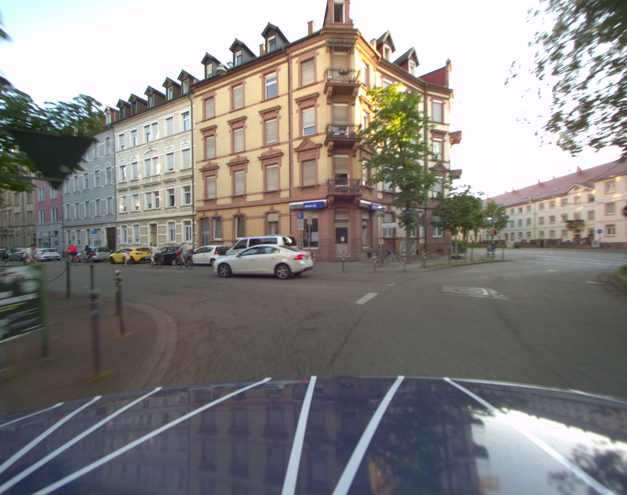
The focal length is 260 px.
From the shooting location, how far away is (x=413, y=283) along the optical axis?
996 centimetres

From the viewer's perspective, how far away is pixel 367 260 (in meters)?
19.0

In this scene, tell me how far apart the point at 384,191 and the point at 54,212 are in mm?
46685

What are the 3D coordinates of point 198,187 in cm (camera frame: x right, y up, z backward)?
(-1067, 555, -2392)

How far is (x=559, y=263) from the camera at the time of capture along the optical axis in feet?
59.3

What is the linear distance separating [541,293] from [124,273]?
19.3 metres

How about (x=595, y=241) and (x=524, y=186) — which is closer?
(x=595, y=241)

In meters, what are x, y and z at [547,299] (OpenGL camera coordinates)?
(6.57, -1.46, -7.23)

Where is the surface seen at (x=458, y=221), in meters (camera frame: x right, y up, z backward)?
(10.64, 1.89, -18.91)

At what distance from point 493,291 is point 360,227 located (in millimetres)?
10662

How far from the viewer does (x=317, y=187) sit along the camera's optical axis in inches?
713

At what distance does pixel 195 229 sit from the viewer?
2421 centimetres

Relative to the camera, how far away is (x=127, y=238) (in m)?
29.5

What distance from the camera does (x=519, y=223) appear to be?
62.0 metres

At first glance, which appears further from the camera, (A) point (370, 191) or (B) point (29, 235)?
(B) point (29, 235)

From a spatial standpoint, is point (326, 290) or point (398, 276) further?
point (398, 276)

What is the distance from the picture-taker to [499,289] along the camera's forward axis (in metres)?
8.57

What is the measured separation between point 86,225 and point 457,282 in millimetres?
42203

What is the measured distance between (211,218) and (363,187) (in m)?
13.8

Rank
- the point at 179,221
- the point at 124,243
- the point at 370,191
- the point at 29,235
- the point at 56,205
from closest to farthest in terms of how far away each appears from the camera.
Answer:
1. the point at 370,191
2. the point at 179,221
3. the point at 124,243
4. the point at 56,205
5. the point at 29,235

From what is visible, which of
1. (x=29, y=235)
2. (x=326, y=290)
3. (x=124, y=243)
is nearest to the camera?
(x=326, y=290)

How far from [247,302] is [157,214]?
974 inches

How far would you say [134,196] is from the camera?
2871 centimetres
